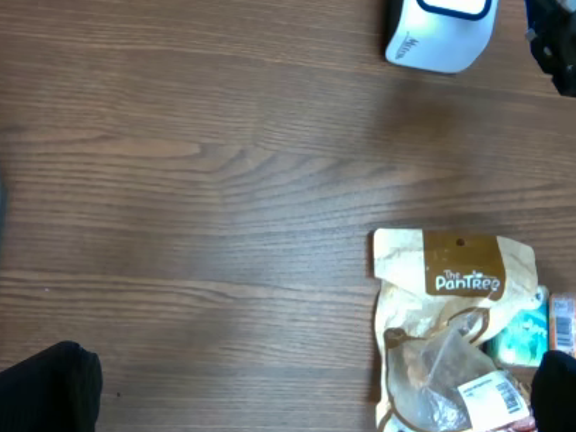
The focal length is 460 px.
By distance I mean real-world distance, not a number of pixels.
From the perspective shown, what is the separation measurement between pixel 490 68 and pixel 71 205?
1.429 feet

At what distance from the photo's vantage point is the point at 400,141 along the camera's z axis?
0.45m

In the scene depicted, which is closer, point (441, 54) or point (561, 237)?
point (441, 54)

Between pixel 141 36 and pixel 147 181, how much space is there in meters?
0.14

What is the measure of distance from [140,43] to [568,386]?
440mm

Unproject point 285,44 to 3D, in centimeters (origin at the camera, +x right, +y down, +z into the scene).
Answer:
(-0.2, -16.9, 44.9)

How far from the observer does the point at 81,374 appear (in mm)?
97

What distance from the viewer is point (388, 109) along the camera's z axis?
0.45 m

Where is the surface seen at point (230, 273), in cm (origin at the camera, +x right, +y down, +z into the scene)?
(-5.0, 5.1, 41.2)

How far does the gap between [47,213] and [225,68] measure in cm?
20.4

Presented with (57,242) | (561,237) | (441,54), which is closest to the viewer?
(57,242)

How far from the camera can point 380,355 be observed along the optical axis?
417 millimetres

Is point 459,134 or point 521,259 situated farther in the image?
point 459,134

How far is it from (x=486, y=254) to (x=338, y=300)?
139 millimetres

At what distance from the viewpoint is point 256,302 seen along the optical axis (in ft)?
1.35

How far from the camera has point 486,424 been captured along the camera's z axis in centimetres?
35.6

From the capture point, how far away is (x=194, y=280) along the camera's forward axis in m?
0.41

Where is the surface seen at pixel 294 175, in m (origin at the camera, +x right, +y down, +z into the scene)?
(0.006, -0.038, 0.432)

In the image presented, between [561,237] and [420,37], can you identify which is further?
[561,237]

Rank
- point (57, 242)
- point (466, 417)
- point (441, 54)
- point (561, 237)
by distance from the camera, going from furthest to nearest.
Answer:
point (561, 237)
point (441, 54)
point (57, 242)
point (466, 417)

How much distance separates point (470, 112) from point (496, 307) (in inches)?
7.86

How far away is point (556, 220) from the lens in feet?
1.51

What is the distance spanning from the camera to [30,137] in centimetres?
40.6
